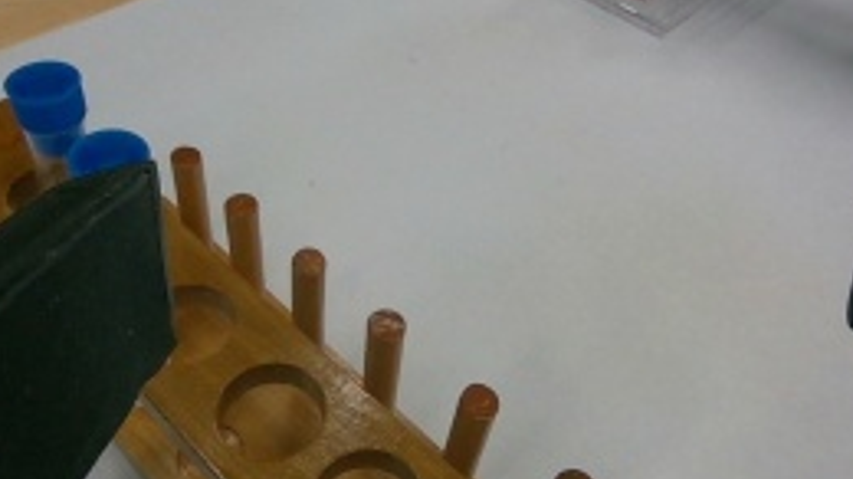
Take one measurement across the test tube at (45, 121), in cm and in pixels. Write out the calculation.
Real span ~ 1.4 cm
Edge pixels: (23, 130), (84, 107)
Span in pixels = sqrt((84 - 23)**2 + (130 - 107)**2) = 65 px
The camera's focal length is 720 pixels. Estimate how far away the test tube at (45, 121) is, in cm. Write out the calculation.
Depth = focal length * real span / span in pixels = 720 * 1.4 / 65 = 15.5 cm
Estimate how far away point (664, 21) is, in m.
0.44
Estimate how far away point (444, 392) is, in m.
0.25
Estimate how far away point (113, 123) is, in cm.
33.8
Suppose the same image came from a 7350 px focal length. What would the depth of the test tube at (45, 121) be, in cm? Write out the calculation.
Depth = focal length * real span / span in pixels = 7350 * 1.4 / 65 = 158.3 cm
